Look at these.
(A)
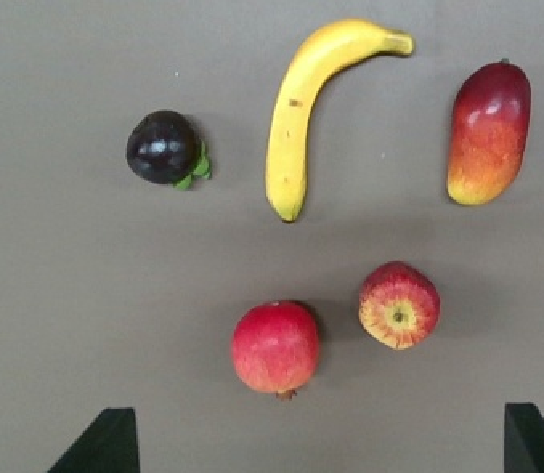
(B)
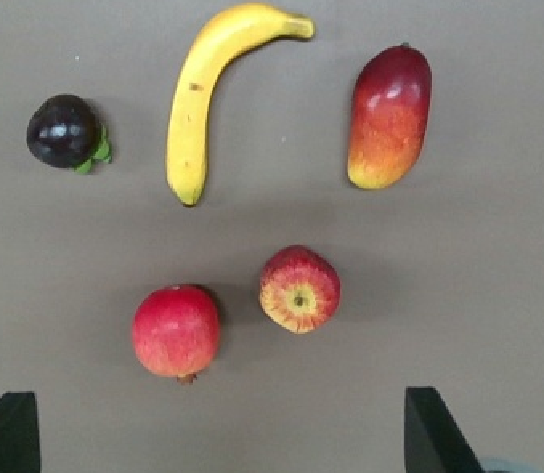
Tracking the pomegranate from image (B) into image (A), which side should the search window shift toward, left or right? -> Right
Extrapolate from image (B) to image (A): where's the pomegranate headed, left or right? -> Right
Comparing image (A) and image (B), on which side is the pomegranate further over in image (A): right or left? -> Right
